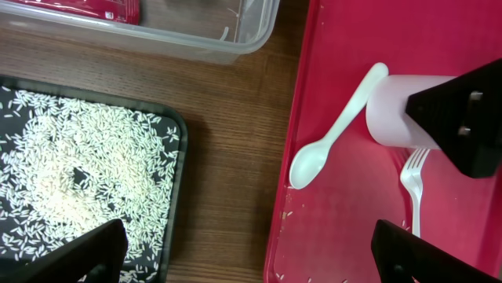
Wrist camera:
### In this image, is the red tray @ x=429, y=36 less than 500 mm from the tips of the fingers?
Yes.

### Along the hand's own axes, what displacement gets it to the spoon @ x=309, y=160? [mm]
right: 59; down: 59; forward: 155

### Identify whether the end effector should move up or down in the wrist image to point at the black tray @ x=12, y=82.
up

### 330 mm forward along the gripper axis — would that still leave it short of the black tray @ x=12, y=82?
No.

